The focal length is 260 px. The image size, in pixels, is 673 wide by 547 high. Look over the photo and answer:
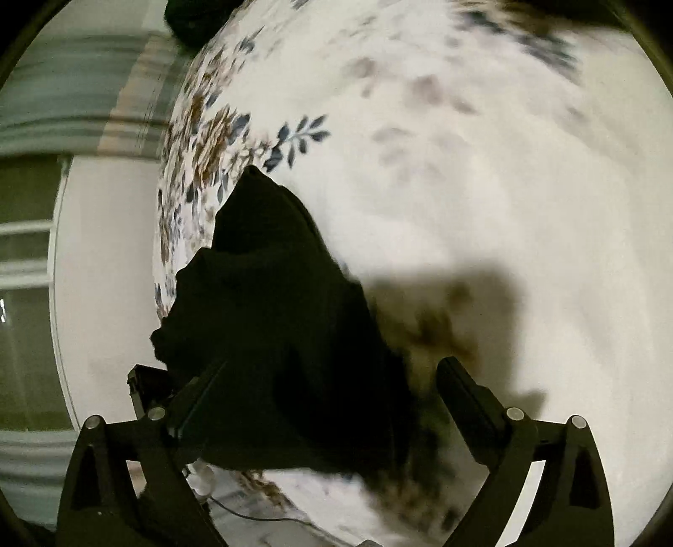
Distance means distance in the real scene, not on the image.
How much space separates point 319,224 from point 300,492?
33.7 cm

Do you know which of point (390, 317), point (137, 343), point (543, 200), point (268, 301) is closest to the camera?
point (543, 200)

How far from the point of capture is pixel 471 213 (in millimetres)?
127

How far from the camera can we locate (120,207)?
30.75 inches

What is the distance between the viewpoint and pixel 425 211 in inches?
5.74

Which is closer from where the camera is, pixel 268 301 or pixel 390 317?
pixel 390 317

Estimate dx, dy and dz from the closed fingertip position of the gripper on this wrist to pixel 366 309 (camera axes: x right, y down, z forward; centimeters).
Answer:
(2.1, -1.9, 4.8)

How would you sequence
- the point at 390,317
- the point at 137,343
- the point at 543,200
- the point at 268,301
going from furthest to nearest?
the point at 137,343, the point at 268,301, the point at 390,317, the point at 543,200

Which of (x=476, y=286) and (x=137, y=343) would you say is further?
(x=137, y=343)

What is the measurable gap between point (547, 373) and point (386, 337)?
109mm

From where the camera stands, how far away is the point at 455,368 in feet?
0.32

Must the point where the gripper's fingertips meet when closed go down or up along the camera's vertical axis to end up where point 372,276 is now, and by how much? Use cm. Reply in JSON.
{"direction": "up", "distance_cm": 4.1}

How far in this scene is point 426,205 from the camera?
145 mm

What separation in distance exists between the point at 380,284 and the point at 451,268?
0.05 metres

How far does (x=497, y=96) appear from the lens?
0.10m

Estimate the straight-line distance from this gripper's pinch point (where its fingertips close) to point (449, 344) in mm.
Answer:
68

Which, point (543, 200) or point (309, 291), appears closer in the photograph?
point (543, 200)

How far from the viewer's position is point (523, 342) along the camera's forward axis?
4.33 inches

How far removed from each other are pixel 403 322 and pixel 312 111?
20.8 centimetres

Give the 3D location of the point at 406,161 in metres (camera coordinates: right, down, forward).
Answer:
(0.048, -0.080, 0.151)

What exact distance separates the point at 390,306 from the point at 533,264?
95mm

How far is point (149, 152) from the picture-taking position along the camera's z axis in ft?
3.01

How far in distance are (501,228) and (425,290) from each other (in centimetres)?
5.9

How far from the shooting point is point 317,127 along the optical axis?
0.671ft

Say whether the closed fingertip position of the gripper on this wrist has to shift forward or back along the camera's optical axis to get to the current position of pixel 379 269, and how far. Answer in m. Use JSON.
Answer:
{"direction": "forward", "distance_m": 0.042}

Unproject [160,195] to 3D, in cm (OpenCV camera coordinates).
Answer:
(-61.5, -31.2, 71.5)

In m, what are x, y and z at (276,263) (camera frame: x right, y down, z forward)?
(-0.050, -0.017, 0.216)
